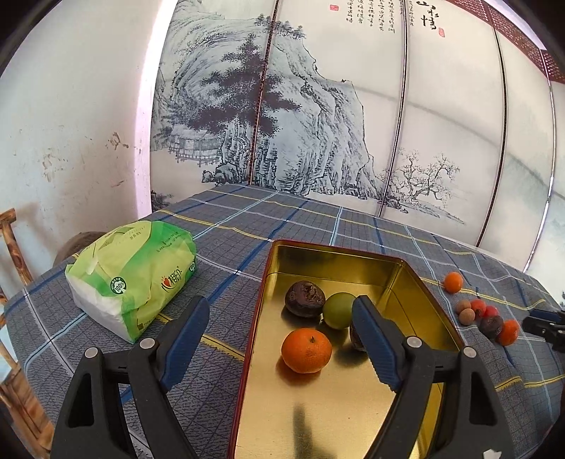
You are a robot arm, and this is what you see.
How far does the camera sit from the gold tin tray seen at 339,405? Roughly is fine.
Somewhere near 12 cm.
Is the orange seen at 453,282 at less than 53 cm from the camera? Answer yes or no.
yes
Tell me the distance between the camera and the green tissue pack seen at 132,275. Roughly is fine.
Estimated at 15 cm.
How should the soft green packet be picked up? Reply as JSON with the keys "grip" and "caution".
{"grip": "close gently around its sides", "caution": "avoid squeezing hard, as the soft wrapper could crush or tear"}
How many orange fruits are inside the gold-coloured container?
There is one orange fruit in it.
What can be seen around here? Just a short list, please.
Gold tray, assorted round fruits, green packet, striped cloth, painted landscape panels, black gripper fingers
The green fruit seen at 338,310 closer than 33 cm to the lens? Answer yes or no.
yes
